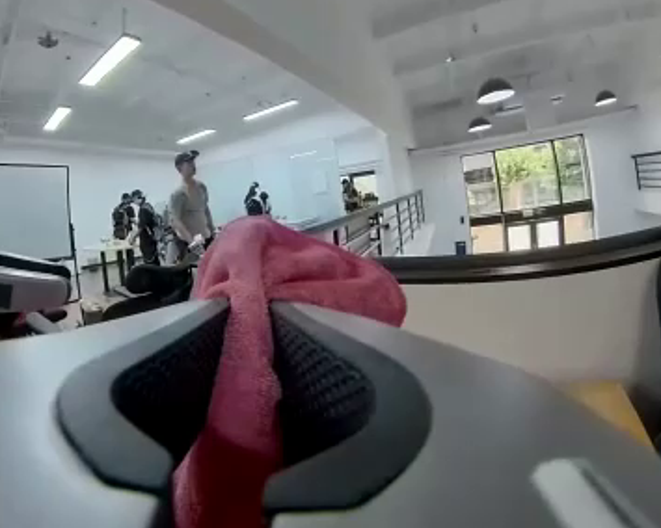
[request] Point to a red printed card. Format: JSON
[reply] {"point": null}
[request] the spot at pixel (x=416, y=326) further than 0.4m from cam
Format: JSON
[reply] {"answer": true}
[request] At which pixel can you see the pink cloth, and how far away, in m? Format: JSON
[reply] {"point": [285, 259], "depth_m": 0.13}
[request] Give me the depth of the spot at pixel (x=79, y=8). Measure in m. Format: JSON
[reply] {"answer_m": 1.36}
